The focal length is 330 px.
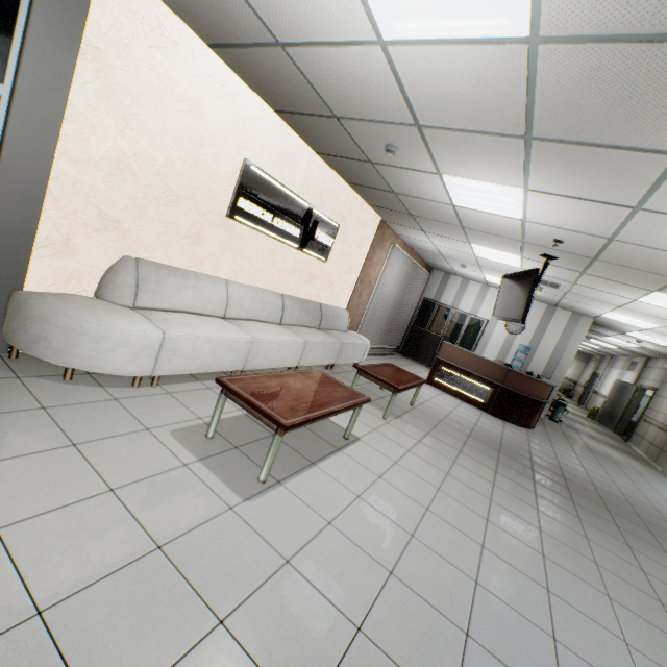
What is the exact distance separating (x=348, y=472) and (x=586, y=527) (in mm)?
3078

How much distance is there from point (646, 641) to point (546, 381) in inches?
244

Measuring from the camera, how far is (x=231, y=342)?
3877mm

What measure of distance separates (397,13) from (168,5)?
216cm

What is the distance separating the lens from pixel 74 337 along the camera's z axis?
2.73 metres

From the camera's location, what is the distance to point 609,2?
1577 millimetres

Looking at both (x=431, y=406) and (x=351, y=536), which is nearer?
(x=351, y=536)

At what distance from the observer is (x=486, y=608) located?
2.17 metres

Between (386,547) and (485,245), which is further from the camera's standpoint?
(485,245)

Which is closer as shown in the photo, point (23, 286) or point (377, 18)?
point (377, 18)

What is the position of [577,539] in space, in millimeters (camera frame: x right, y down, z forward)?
(2605, 2194, 3555)

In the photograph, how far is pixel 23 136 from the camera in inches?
98.4

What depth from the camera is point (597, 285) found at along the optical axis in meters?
6.20

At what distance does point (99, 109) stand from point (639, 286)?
744 cm

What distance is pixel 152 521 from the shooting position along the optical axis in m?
1.87

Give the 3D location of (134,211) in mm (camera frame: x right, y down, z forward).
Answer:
(-1993, -1229, 3348)

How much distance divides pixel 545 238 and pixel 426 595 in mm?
4819

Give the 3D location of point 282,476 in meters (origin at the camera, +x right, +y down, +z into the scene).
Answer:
(-0.41, 1.16, 2.70)

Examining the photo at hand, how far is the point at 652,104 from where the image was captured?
2.03m

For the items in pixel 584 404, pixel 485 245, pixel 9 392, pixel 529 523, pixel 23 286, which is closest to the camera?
pixel 9 392

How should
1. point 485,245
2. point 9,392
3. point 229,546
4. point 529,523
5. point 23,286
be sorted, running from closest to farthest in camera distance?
1. point 229,546
2. point 9,392
3. point 23,286
4. point 529,523
5. point 485,245

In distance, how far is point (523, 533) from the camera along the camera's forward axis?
3.26m

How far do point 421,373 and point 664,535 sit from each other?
5866 millimetres
